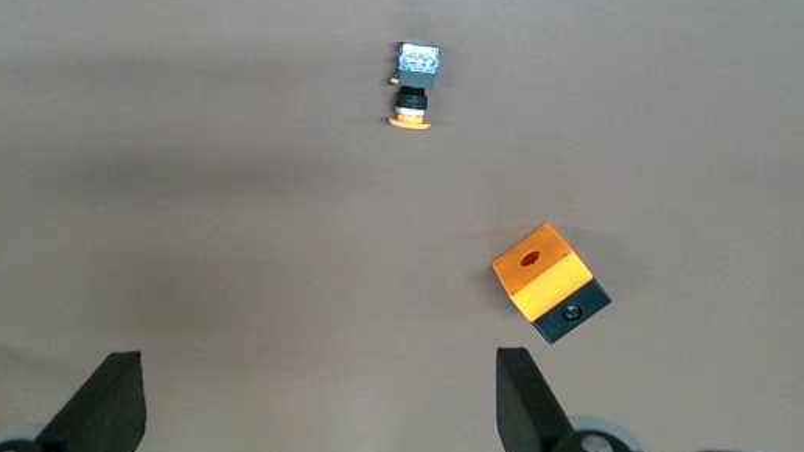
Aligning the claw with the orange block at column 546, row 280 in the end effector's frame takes 0.181 m right and 0.106 m down.
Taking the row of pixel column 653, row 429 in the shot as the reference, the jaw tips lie above it.
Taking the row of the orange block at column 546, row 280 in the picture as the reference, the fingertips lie below it.
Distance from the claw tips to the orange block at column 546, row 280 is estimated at 0.417 m.
